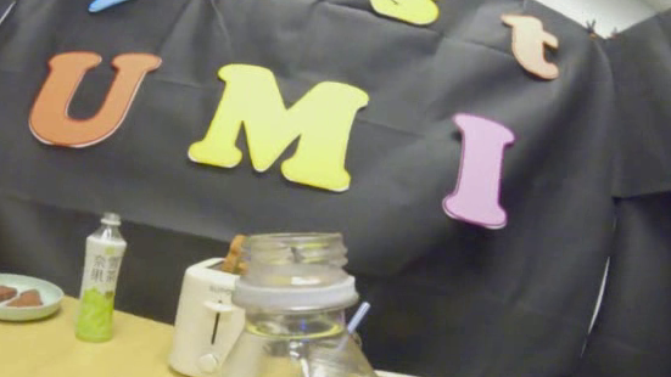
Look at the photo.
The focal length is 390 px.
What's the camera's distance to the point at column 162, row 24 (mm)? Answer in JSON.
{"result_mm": 843}

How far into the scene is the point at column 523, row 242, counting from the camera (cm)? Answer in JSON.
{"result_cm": 82.0}

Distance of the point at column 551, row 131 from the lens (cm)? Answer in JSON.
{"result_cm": 88.7}

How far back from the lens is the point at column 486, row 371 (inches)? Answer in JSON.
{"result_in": 29.0}

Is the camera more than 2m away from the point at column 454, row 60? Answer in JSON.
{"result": false}

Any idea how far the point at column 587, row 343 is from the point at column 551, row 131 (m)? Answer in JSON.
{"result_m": 0.607}

